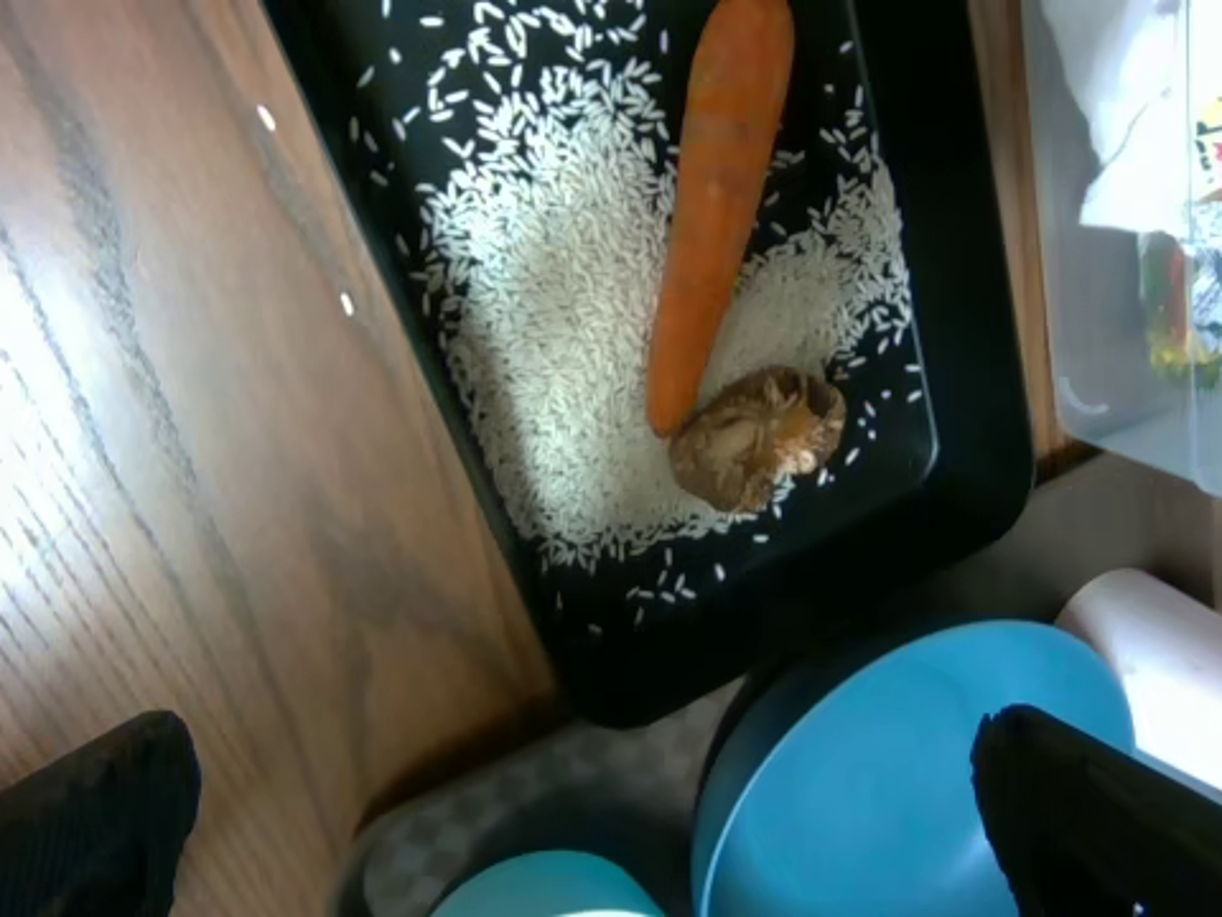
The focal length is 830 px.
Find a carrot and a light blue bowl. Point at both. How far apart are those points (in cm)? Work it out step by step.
Carrot: pixel (744, 52), depth ≈ 23.3 cm
Light blue bowl: pixel (841, 831), depth ≈ 37.3 cm
Gap in the image plane ≈ 29.2 cm
Depth gap = 37.3 - 23.3 = 14.0 cm
Straight-line distance = √(gap in the image plane² + depth gap²) = √(29.2² + 14.0²) = 32.4 cm
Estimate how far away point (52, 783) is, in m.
0.073
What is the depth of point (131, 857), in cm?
8.2
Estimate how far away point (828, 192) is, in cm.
28.2
